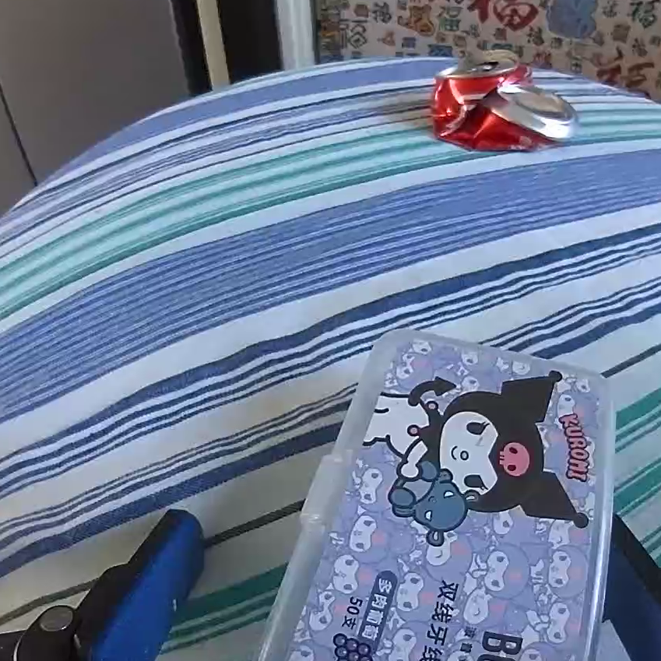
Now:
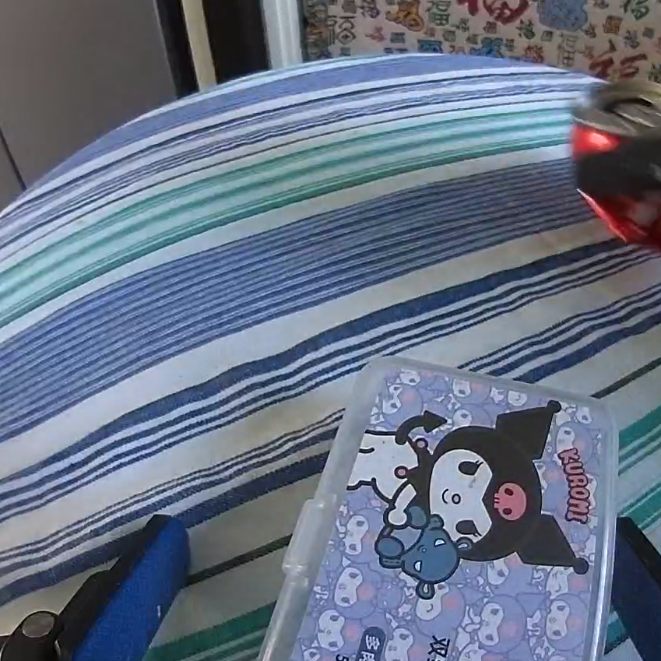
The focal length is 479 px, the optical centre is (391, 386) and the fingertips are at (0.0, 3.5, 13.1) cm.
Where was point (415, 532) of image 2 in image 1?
[426, 485]
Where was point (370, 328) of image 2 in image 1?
[383, 312]
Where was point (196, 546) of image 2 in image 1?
[213, 510]
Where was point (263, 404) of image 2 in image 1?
[280, 379]
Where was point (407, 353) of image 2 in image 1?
[419, 330]
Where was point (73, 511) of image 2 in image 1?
[92, 477]
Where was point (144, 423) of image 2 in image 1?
[164, 396]
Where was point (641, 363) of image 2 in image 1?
[640, 349]
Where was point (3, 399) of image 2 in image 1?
[23, 375]
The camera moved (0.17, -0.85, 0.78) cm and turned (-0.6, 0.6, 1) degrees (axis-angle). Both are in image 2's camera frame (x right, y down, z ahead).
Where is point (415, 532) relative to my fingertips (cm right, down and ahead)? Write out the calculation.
Match in image 1: (426, 485)
Lens distortion: small
Corrected for the turn = (426, 485) rotated by (0.6, -0.6, -1) degrees = (423, 479)
Shift in y = 479 - 532 = -53 px
Pixels from centre = 479 - 386 = 93 px
Depth = (focal length · move down - pixels from centre · move ahead) / shift = (479 · (-0.85) - 93 · 0.78) / (-53) = (-407.15 - 72.54) / (-53) = -479.69 / (-53) = 9.1 cm
Right of the camera = (x - centre x) · depth / focal length = (415 - 391) · 9.1 / 479 = 0.5 cm
Down from the camera = (y - centre y) · depth / focal length = (532 - 386) · 9.1 / 479 = 2.8 cm
Offset = (right, down, depth) - fingertips = (0.5, 2.8, 9.1) - (0.0, 3.5, 13.1) = (0.5, -0.7, -4.0) cm
Between the fingers? maybe
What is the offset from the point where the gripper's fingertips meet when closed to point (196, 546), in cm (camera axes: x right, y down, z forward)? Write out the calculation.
Match in image 1: (213, 510)
Lens distortion: too large to triangulate
Depth ≈ 11.3 cm
Right of the camera ≈ -5.1 cm
Down from the camera ≈ 4.2 cm
Offset = (right, down, depth) - fingertips = (-5.1, 4.2, 11.3) - (0.0, 3.5, 13.1) = (-5.1, 0.7, -1.8) cm
Between the fingers? no
